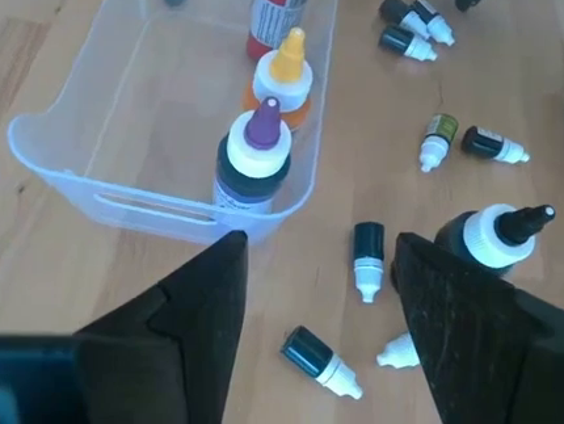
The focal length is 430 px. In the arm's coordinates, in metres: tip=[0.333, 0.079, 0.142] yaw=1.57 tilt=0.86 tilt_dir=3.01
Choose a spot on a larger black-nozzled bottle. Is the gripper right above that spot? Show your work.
Larger black-nozzled bottle: pixel (492, 236)
Spot straight below the gripper: (256, 346)
Offset right in the image: about 0.094 m
Offset up in the image: about 0.036 m
Image right, in the arm's axes = (cos(yaw), sin(yaw)) = (cos(1.57), sin(1.57)) = (0.001, 1.000)
Image up, in the arm's axes = (-sin(yaw), cos(yaw)) = (-1.000, 0.001)
Move = offset right * image right + offset up * image up = 0.094 * (0.001, 1.000) + 0.036 * (-1.000, 0.001) = (-0.036, 0.094) m
New position = tip + move = (0.333, 0.079) + (-0.036, 0.094) = (0.297, 0.173) m
Length of the move = sqrt((-0.036)^2 + 0.094^2) = 0.101 m
Lined up (within 0.02 m)? 0.101 >= 0.02, so no
